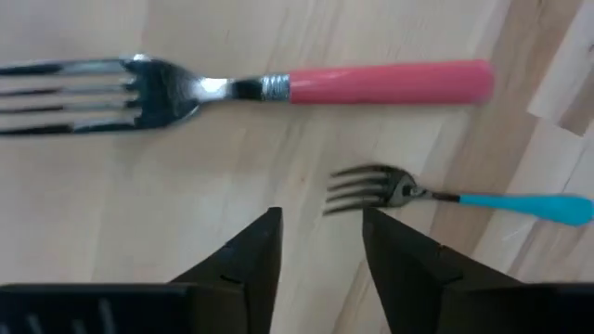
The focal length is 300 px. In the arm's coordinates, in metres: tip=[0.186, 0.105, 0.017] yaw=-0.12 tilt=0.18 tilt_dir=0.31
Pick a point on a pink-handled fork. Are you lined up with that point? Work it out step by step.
Pink-handled fork: pixel (371, 82)
Spot straight below the gripper: (311, 195)
Gap right in the picture ≈ 0.024 m
Gap up in the picture ≈ 0.049 m
Picture right, in the arm's axes = (cos(yaw), sin(yaw)) = (cos(-0.12), sin(-0.12)) = (0.993, -0.120)
Picture up, in the arm's axes = (-sin(yaw), cos(yaw)) = (0.120, 0.993)
Move = gap right · picture right + gap up · picture up = 0.024 · (0.993, -0.120) + 0.049 · (0.120, 0.993) = (0.030, 0.046) m
New position = tip + move = (0.186, 0.105) + (0.030, 0.046) = (0.216, 0.151) m
Distance to move = √(0.030² + 0.046²) = 0.055 m
Lined up (within 0.02 m)? 0.055 ≥ 0.02, so no
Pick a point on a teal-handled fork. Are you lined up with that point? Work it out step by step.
Teal-handled fork: pixel (520, 206)
Spot straight below the gripper: (311, 195)
Gap right in the picture ≈ 0.117 m
Gap up in the picture ≈ -0.016 m
Picture right, in the arm's axes = (cos(yaw), sin(yaw)) = (cos(-0.12), sin(-0.12)) = (0.993, -0.120)
Picture up, in the arm's axes = (-sin(yaw), cos(yaw)) = (0.120, 0.993)
Move = gap right · picture right + gap up · picture up = 0.117 · (0.993, -0.120) + (-0.016) · (0.120, 0.993) = (0.114, -0.030) m
New position = tip + move = (0.186, 0.105) + (0.114, -0.030) = (0.300, 0.075) m
Distance to move = √(0.114² + (-0.030)²) = 0.118 m
Lined up (within 0.02 m)? 0.118 ≥ 0.02, so no
